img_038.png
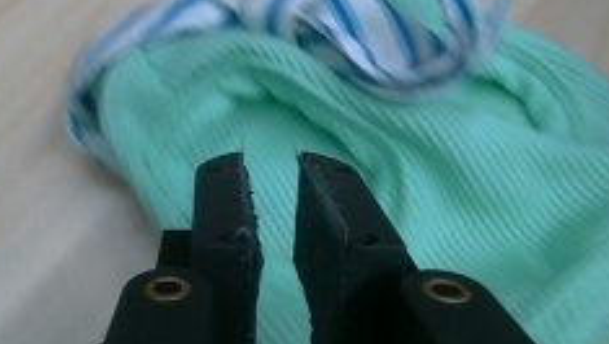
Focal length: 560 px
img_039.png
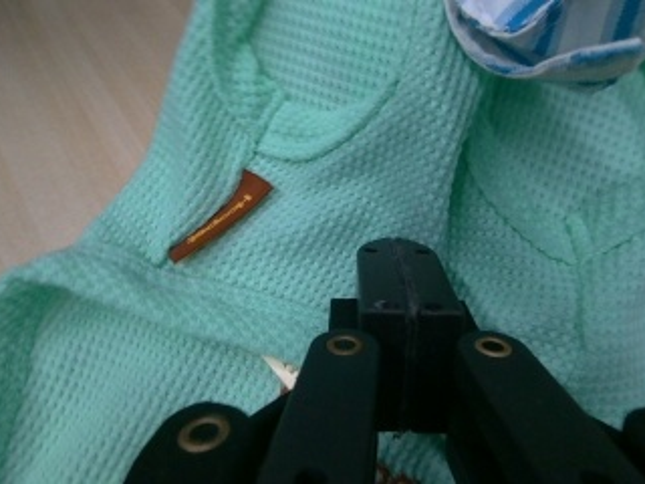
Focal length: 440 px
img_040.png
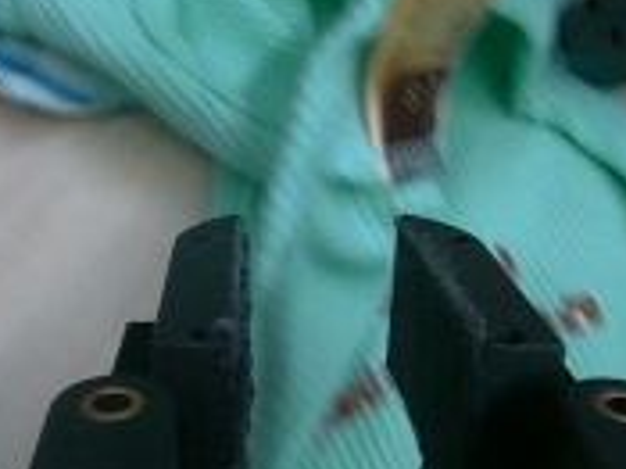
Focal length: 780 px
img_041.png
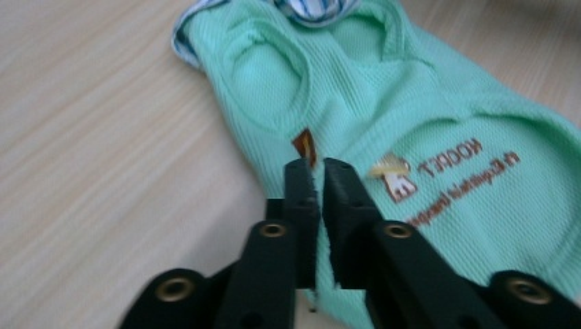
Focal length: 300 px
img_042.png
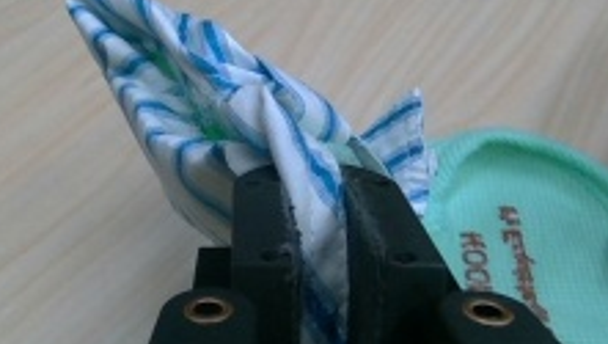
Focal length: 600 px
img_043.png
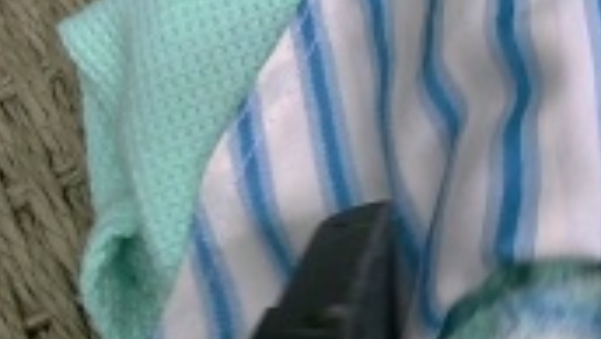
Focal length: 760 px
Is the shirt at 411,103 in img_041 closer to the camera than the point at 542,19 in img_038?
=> Yep
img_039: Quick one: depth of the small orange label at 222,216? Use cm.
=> Around 13.0 cm
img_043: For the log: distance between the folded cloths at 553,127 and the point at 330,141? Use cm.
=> Around 3.8 cm
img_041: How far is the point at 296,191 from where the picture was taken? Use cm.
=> Around 8.5 cm
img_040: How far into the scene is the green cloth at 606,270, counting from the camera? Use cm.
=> Around 18.8 cm
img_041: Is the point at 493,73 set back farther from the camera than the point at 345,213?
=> Yep
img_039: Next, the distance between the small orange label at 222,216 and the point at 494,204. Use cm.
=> Around 7.7 cm
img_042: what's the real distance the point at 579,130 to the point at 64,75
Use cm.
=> Around 25.3 cm
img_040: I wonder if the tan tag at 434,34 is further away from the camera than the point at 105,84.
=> Nope
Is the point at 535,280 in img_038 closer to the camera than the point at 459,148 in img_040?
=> Yep
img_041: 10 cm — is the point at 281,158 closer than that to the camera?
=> Nope
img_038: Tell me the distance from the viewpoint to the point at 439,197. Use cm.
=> Around 16.7 cm
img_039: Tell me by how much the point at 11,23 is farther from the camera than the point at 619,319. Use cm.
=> Around 8.3 cm
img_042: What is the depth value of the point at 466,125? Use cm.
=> Around 28.9 cm
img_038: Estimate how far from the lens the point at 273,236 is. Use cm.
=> Around 15.6 cm
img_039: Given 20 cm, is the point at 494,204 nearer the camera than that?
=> Yep
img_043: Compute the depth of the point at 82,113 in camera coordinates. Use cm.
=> Around 17.8 cm
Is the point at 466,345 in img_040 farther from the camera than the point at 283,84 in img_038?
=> Nope
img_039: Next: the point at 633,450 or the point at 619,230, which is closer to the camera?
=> The point at 633,450
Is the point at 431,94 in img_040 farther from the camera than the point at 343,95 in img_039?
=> Yep
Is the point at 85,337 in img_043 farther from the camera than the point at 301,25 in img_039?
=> Yep
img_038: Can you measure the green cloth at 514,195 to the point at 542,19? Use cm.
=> Around 8.9 cm
